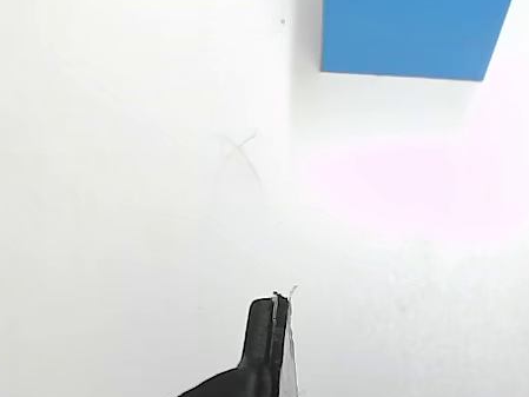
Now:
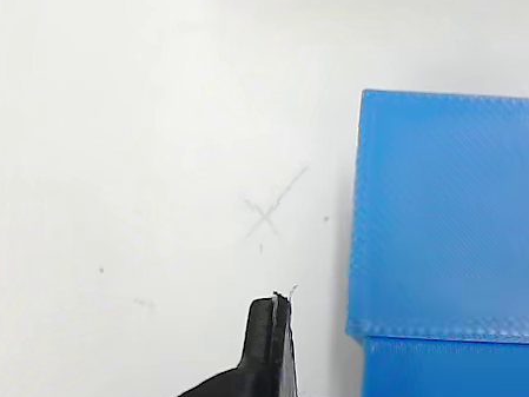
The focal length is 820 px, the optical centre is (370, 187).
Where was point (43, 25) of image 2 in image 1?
out of view
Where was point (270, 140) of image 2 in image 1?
out of view
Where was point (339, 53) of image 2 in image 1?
out of view
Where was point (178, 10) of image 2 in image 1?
out of view
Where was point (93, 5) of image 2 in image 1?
out of view
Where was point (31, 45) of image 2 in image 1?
out of view
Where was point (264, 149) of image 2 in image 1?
out of view
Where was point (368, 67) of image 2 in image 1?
out of view
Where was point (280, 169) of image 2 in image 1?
out of view
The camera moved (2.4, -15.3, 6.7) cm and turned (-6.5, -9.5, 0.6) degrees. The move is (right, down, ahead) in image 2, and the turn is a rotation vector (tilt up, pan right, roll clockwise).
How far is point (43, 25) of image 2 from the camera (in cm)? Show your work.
In image 1: out of view, so can't triangulate
Depth by eye ≈ 22.0 cm
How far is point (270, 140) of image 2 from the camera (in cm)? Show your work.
In image 1: out of view, so can't triangulate
Depth by eye ≈ 20.7 cm
